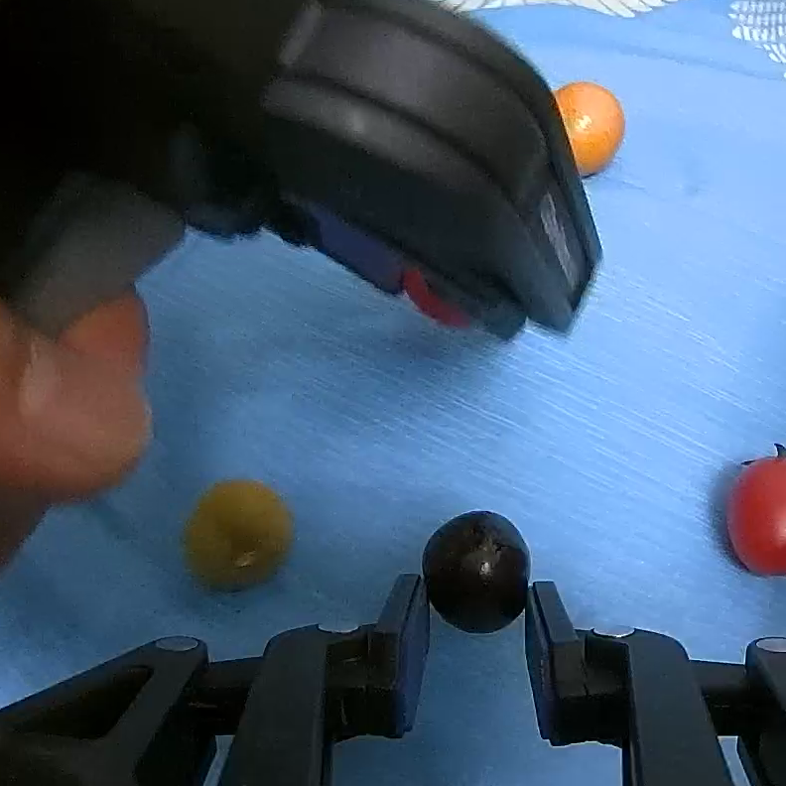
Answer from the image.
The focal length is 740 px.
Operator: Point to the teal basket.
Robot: I can't spot any teal basket.
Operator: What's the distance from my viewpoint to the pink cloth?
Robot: I don't see the pink cloth anywhere in the frame.
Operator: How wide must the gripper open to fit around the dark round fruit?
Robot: 0.8 inches
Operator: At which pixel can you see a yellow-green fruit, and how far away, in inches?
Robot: (x=238, y=534), 7.0 inches
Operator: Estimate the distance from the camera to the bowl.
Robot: The camera can't see the bowl from here.
